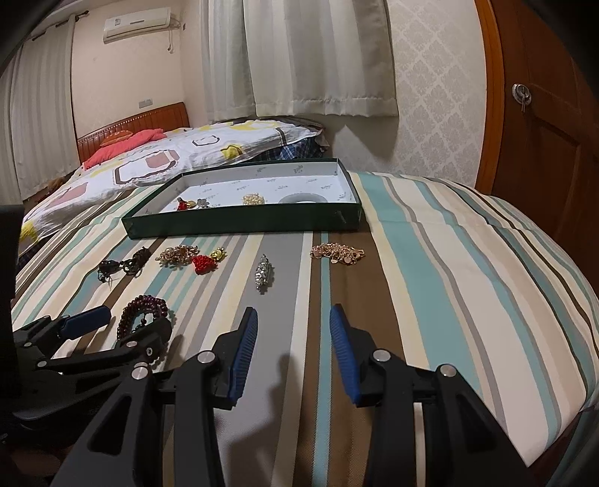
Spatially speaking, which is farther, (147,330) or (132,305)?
(132,305)

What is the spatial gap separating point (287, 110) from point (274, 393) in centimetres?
112.9

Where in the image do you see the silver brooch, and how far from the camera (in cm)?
[263,276], 19.6 cm

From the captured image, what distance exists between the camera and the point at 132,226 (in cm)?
27.0

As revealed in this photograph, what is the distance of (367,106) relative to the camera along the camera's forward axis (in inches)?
25.82

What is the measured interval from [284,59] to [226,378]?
1162mm

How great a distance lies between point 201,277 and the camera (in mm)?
209

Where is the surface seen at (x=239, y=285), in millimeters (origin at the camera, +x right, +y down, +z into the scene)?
(-47, 25, 198)

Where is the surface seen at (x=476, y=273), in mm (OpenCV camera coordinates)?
(194, 17, 183)

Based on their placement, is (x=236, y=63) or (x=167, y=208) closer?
(x=167, y=208)

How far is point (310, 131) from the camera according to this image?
933mm

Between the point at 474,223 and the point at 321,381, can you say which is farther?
the point at 474,223

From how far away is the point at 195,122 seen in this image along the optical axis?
2.166 m

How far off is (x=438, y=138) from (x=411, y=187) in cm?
47.8

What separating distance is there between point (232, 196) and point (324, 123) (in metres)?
0.824

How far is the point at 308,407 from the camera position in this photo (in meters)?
0.110

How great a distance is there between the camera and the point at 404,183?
14.66 inches

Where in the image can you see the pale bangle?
(304, 199)

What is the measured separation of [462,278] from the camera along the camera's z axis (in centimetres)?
17.9
